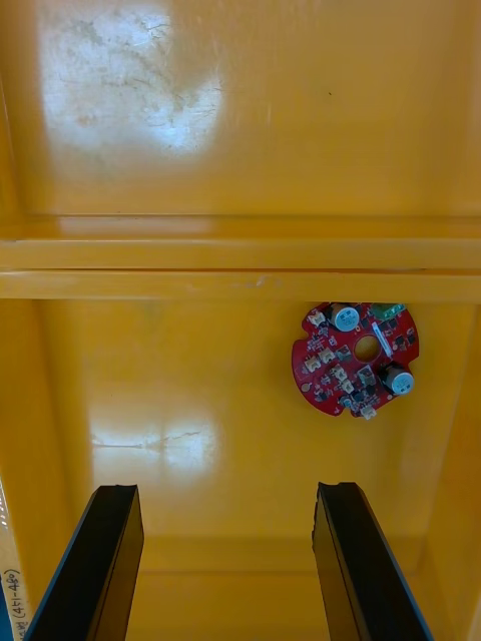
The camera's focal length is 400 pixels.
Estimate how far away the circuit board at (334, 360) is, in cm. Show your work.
Physical size ≈ 8.6 cm
Endpoints: (291, 360), (411, 362)
Size in the image = √((411 - 291)² + (362 - 360)²) = 120 px
Depth = focal length × physical size / size in the image = 400 × 8.6 / 120 = 28.7 cm
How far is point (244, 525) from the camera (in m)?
0.326
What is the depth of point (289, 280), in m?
0.195
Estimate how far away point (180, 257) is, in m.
0.192
